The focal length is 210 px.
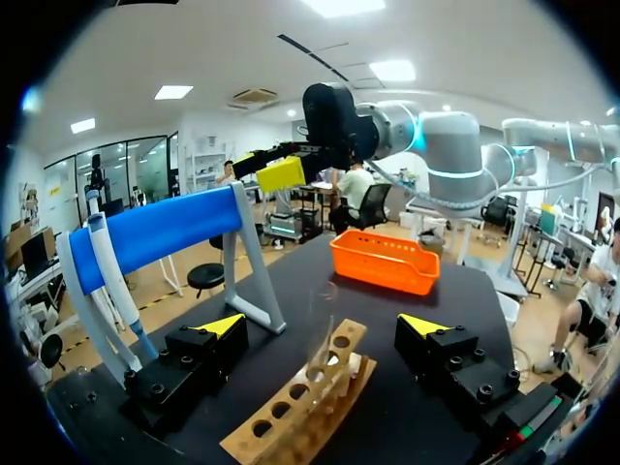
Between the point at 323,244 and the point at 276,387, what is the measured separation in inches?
21.91

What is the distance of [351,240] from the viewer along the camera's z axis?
653mm

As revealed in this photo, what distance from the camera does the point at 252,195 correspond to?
5.107 m

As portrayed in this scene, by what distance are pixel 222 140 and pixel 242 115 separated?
3.123 feet

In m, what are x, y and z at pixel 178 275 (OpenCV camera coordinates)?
(-1.594, 0.380, 1.914)

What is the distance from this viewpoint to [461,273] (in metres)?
0.550

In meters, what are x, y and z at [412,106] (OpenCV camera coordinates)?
(0.167, -0.246, 0.285)

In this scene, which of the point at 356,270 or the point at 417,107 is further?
the point at 356,270

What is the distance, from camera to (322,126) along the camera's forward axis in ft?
0.745

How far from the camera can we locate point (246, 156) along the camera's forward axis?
0.235 m

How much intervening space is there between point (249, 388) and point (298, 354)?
0.354ft

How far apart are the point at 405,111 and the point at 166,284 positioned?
7.880ft

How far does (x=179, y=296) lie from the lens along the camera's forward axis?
1.569 m

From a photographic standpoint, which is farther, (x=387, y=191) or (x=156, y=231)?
(x=387, y=191)

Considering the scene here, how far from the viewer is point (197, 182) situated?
3.812 meters

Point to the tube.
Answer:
(321, 334)

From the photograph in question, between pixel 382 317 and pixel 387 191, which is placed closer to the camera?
pixel 382 317

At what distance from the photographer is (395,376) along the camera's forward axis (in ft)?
0.865
